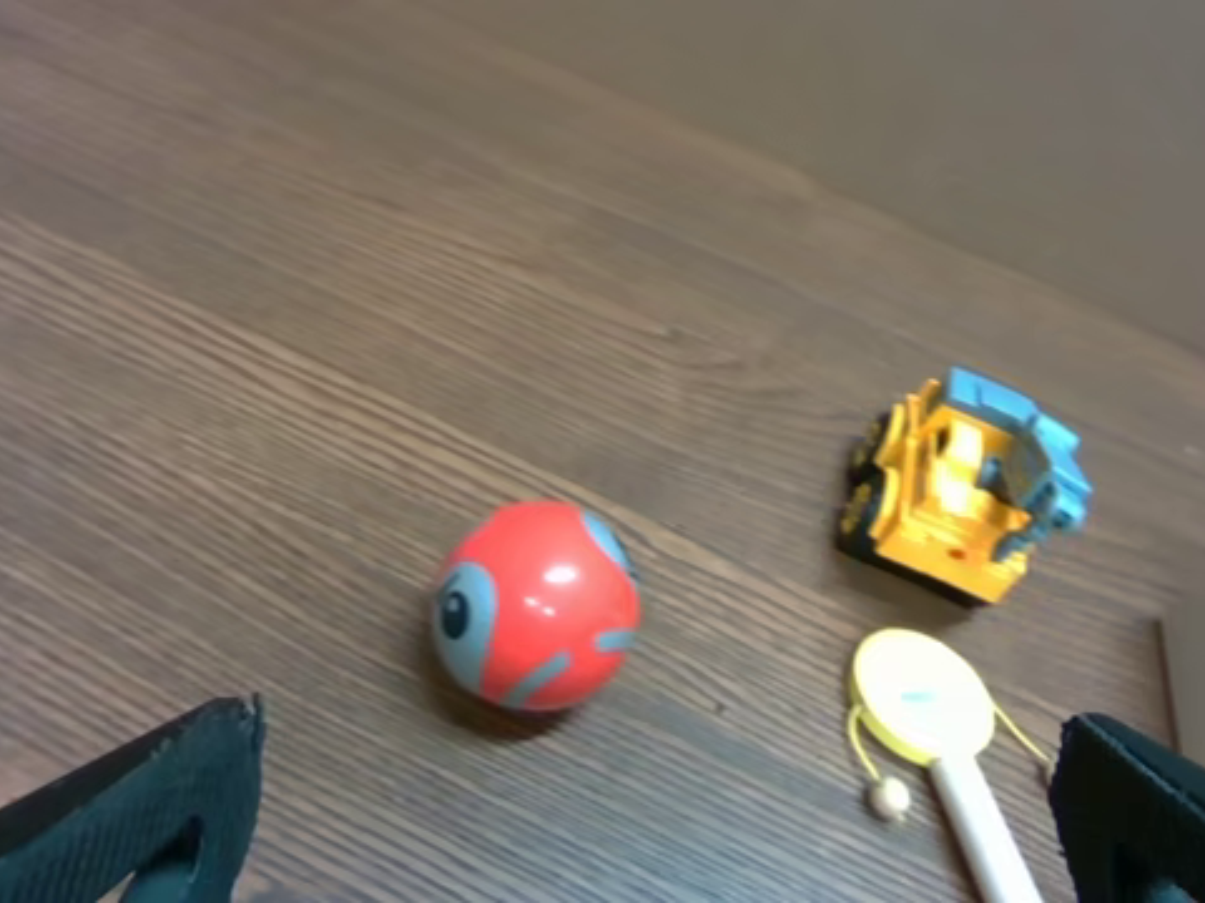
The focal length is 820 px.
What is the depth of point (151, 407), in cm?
28.1
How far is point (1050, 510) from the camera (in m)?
0.24
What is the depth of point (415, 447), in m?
0.30
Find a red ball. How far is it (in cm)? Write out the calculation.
Location: (535, 618)
Opposite edges: (537, 502), (537, 711)
Apparent size = 711 - 502 = 209 px
Physical size ~ 5.6 cm
Depth = focal length * physical size / apparent size = 820 * 5.6 / 209 = 22.0 cm
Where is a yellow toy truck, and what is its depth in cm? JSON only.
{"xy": [970, 485], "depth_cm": 29.1}
